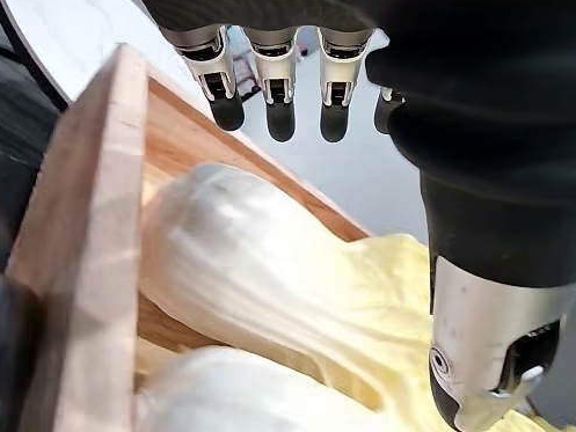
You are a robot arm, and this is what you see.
What depth does the camera see the spot at (x=326, y=7) at, in millimetres? No need to be exact.
75mm
What's the camera's distance to the spot at (x=461, y=265), in millimetres? No need to be exact.
68mm
Quick one: depth of the spot at (x=58, y=268), in millimetres? No need to be exact.
97mm
Camera-to-spot at (x=111, y=147) range, in millimetres? No need to be exact.
121mm
Which is farther away in this picture, the spot at (x=37, y=227) or the spot at (x=138, y=73)?
the spot at (x=138, y=73)
Give the depth of the spot at (x=180, y=116) relative to the camera. Use millimetres. No need to be exact.
210mm
Roughly how far is the spot at (x=58, y=268) from the spot at (x=111, y=147) in the actual scene, in millimetres? No need to be exact.
43mm
Any idea how far the spot at (x=37, y=227) is from the spot at (x=461, y=265), in millimetres? No need to be exact.
137mm
